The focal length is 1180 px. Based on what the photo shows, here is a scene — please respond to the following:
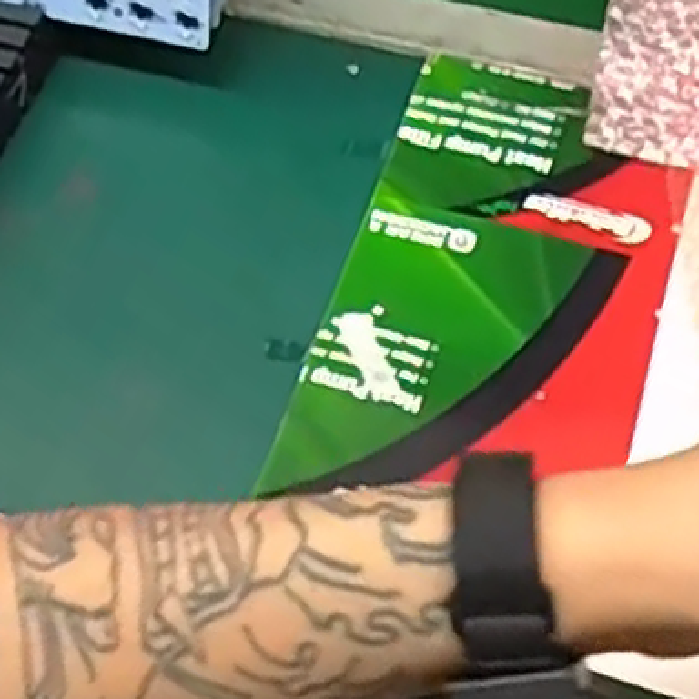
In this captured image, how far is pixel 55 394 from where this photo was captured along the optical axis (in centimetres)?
51.0

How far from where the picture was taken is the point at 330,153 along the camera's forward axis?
0.57 metres

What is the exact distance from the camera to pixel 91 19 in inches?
22.59

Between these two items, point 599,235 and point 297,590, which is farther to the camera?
point 599,235

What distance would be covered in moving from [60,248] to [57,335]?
0.133 ft

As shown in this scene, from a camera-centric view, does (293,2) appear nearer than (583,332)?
No

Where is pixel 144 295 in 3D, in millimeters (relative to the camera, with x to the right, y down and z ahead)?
(-94, -24, 534)

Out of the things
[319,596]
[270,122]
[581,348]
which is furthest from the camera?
[270,122]

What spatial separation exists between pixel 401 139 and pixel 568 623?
322 millimetres

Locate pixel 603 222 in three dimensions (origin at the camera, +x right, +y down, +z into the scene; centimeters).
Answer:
(11.4, -5.7, 54.7)

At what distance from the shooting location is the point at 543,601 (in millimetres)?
304

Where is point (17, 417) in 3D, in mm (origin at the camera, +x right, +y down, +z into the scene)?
(-145, 30, 502)

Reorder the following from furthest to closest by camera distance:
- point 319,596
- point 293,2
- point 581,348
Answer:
point 293,2
point 581,348
point 319,596

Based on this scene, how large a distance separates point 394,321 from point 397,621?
0.725ft

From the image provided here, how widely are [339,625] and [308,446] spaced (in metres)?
0.17

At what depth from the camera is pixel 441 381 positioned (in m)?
0.50

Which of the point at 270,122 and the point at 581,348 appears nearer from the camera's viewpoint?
the point at 581,348

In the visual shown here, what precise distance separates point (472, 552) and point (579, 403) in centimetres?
20.0

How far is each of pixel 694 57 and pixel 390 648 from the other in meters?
0.36

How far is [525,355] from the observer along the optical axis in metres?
0.51

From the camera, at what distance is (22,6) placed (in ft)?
1.90

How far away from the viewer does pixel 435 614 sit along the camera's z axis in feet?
1.02

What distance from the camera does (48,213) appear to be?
0.53 meters
